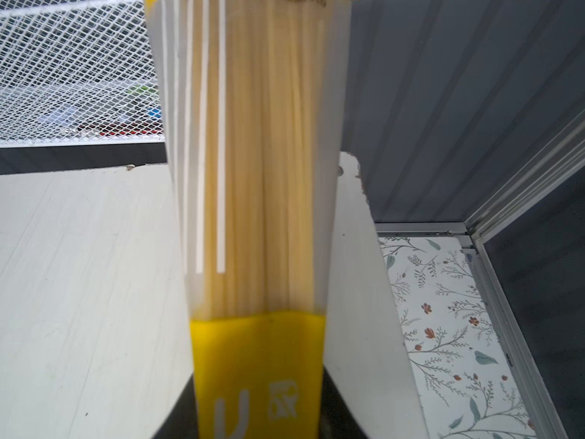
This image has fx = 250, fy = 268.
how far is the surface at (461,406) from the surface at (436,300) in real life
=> 148mm
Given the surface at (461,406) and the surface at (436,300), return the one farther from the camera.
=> the surface at (436,300)
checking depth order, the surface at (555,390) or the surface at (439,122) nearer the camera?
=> the surface at (439,122)
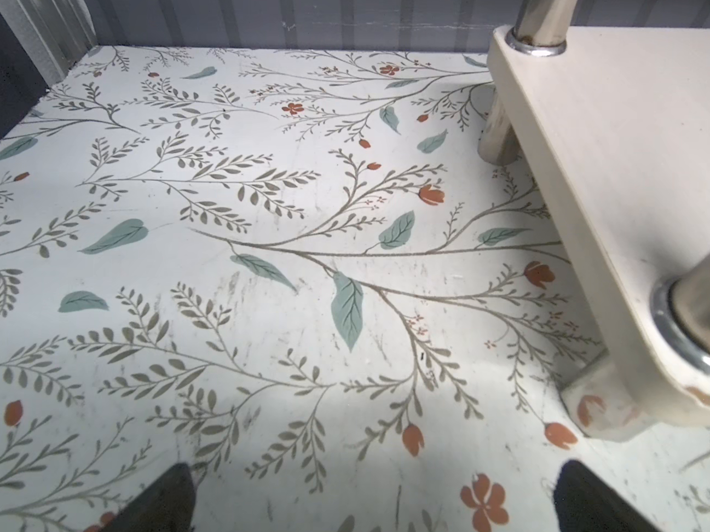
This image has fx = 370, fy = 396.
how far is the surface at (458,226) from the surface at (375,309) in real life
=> 69mm
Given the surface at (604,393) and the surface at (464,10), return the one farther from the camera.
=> the surface at (464,10)
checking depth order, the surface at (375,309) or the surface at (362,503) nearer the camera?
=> the surface at (362,503)
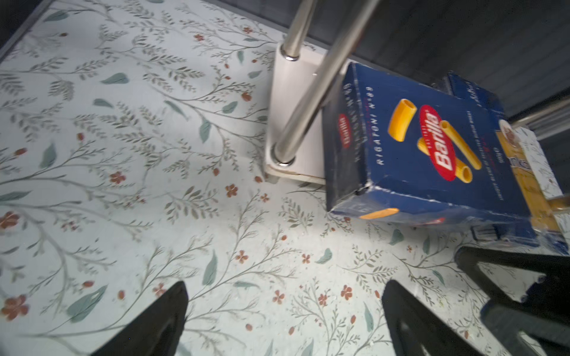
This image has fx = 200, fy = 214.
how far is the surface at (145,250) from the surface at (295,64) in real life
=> 289mm
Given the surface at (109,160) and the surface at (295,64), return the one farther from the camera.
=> the surface at (295,64)
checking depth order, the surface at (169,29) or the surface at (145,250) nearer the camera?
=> the surface at (145,250)
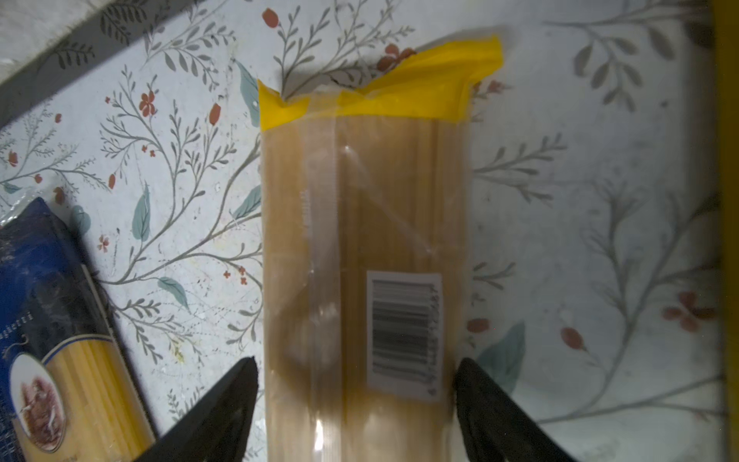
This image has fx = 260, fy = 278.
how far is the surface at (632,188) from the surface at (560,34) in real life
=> 54mm
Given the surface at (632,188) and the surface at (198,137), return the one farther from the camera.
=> the surface at (198,137)
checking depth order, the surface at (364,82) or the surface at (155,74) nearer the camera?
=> the surface at (364,82)
